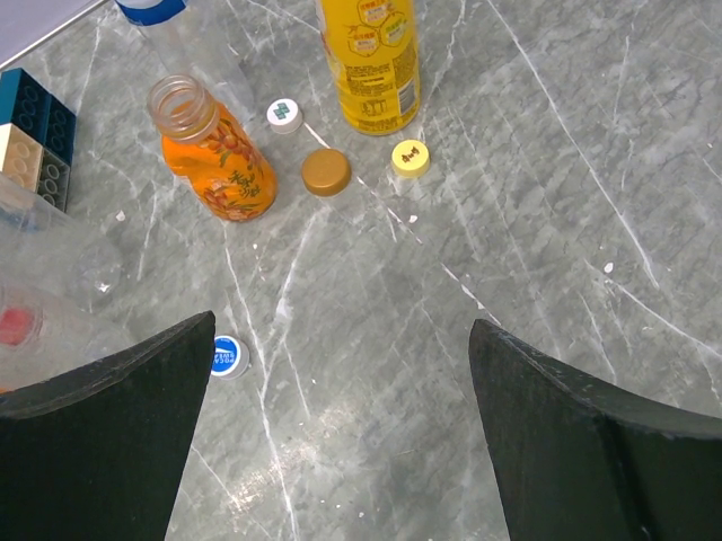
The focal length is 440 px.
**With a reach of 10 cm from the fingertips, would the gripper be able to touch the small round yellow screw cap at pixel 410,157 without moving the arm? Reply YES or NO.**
NO

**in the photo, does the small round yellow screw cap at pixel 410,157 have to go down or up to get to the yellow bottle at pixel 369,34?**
up

